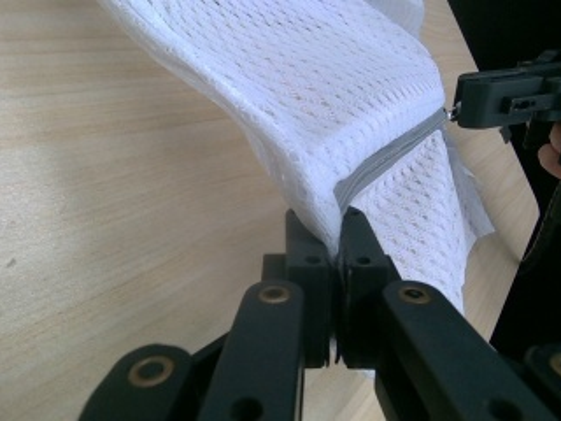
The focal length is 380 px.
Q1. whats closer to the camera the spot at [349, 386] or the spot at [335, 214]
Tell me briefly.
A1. The spot at [335, 214].

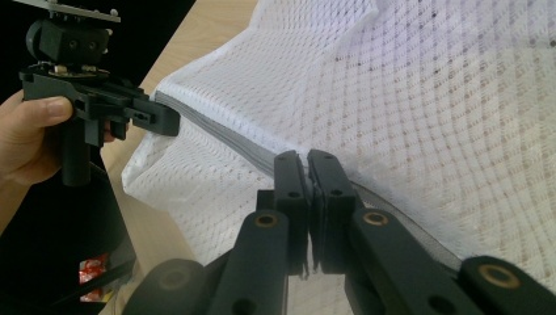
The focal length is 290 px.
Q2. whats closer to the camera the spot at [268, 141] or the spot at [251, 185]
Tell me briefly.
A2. The spot at [268, 141].

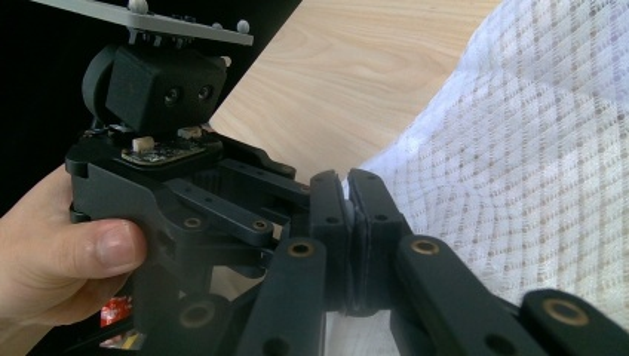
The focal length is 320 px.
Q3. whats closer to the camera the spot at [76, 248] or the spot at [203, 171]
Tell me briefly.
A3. The spot at [76, 248].

